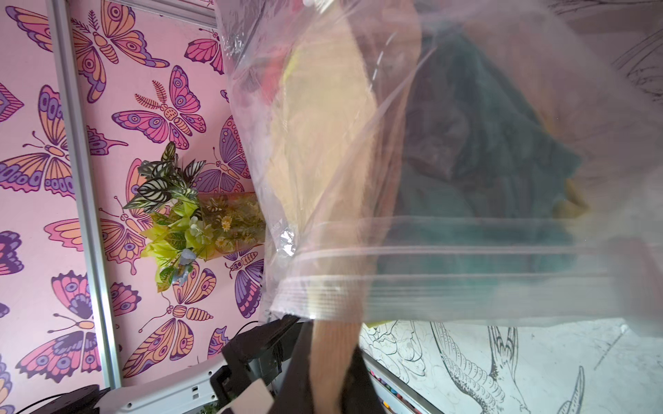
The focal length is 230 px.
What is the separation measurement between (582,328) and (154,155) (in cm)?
80.1

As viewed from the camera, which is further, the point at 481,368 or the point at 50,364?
the point at 50,364

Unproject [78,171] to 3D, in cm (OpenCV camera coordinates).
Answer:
(-55.4, -6.6, 52.0)

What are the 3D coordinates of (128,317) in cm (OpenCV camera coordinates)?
(-50.3, 27.3, 59.3)

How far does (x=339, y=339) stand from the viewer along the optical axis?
2.85 inches

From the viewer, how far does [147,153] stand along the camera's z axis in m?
0.607

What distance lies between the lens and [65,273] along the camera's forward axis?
53.0 cm

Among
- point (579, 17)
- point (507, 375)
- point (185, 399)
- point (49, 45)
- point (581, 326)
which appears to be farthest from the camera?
point (49, 45)

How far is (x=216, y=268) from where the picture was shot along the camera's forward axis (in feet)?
2.311

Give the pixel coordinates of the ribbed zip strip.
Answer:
(467, 279)

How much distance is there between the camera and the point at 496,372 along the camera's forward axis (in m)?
0.202

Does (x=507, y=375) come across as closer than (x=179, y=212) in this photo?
Yes

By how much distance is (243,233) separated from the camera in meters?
0.596

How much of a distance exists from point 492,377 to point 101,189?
0.795 metres

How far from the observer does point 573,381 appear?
6.39 inches

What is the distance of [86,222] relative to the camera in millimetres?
529

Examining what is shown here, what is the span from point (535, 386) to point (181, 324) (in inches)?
30.16

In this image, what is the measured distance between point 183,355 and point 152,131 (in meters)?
0.582
